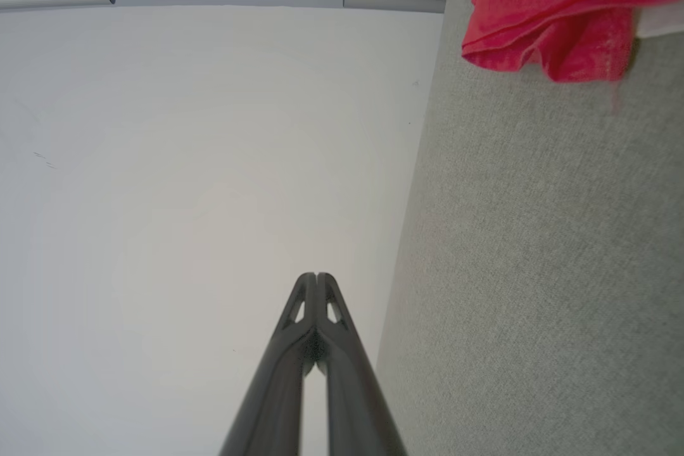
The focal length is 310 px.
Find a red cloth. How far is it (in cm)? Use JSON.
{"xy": [569, 35], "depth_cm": 12.5}
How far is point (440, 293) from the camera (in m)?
0.277
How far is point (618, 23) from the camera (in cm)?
11.3
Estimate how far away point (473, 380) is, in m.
0.225
